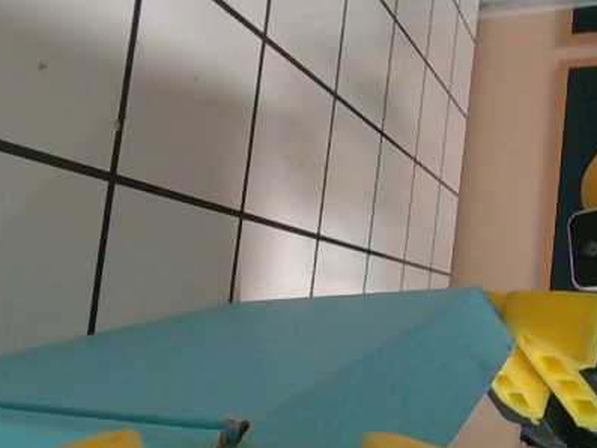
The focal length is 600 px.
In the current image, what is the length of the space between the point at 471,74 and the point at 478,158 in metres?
0.109

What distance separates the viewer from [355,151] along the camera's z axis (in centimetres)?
46.3

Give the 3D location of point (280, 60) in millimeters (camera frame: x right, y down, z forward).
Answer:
(-11, -96, 352)

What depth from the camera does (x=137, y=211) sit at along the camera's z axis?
251mm

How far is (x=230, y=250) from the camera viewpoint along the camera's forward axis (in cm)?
31.8

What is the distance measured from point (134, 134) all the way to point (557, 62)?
69.3 cm

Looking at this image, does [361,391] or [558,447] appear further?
[558,447]

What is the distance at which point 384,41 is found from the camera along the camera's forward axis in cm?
50.3

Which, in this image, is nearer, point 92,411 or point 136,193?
point 92,411

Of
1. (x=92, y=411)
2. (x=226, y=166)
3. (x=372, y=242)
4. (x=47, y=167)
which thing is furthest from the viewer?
(x=372, y=242)

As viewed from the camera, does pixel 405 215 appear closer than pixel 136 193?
No

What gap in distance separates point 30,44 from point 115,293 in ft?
0.335

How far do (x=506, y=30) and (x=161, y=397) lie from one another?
812mm

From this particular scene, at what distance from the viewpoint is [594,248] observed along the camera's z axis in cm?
32.1

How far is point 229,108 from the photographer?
1.013ft

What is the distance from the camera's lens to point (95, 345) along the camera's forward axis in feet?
0.682

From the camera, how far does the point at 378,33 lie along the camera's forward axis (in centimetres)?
48.8

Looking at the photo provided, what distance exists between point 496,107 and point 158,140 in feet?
2.124

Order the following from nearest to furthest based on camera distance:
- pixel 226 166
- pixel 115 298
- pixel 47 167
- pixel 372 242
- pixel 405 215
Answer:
pixel 47 167 → pixel 115 298 → pixel 226 166 → pixel 372 242 → pixel 405 215

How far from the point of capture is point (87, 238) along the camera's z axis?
8.93 inches

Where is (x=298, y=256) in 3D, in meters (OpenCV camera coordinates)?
(-0.001, 0.021, 0.389)

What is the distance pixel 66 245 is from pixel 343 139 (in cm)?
26.3

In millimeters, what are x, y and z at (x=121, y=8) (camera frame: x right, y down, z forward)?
(-71, -87, 235)
